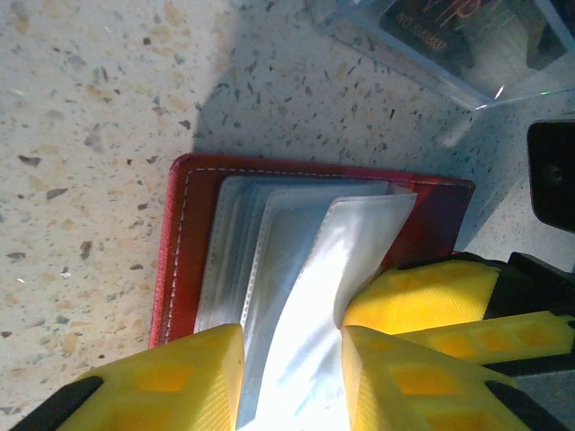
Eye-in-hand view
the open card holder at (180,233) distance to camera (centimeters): 8.7
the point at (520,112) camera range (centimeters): 19.2
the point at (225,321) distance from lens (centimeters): 9.9
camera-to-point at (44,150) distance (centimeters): 6.6
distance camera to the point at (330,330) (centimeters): 13.6
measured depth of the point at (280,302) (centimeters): 10.6
